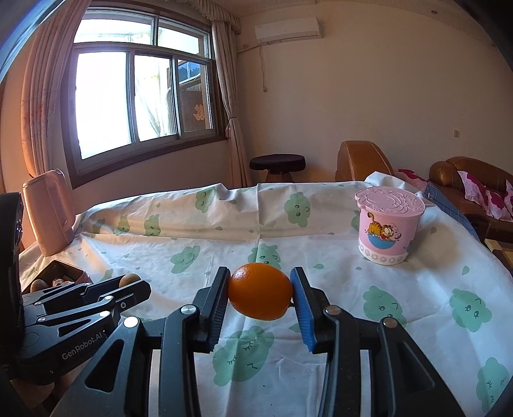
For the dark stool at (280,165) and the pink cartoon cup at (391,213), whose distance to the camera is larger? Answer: The dark stool, I'd say.
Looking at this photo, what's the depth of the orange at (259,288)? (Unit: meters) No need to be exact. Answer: The orange at (259,288) sits about 0.10 m away.
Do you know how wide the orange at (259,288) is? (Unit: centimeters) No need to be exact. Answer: 4 cm
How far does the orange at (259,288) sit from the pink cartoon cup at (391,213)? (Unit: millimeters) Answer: 186 mm
